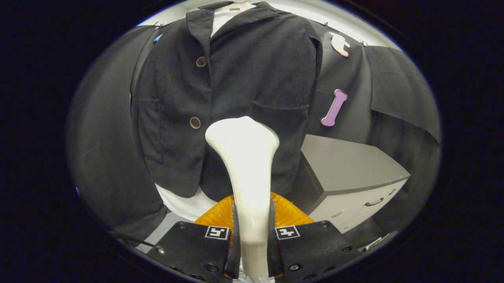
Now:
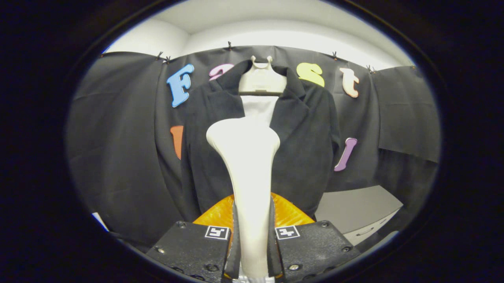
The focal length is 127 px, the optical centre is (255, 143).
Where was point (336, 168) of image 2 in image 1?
[324, 121]
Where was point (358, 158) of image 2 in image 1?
[348, 118]
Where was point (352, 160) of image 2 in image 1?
[342, 117]
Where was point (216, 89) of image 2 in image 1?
[195, 13]
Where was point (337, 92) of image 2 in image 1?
[326, 47]
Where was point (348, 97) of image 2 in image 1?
[337, 53]
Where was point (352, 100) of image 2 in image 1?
[341, 58]
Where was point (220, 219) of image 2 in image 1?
on the gripper
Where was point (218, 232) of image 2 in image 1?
on the gripper
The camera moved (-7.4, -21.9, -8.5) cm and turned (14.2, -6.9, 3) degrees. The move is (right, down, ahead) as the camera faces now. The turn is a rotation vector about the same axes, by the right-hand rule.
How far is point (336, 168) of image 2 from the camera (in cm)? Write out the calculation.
Match in image 1: (324, 121)
Lens distortion: too large to triangulate
Estimated depth ≈ 80.9 cm
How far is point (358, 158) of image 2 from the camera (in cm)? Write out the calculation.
Match in image 1: (348, 118)
Lens distortion: too large to triangulate
Estimated depth ≈ 76.3 cm
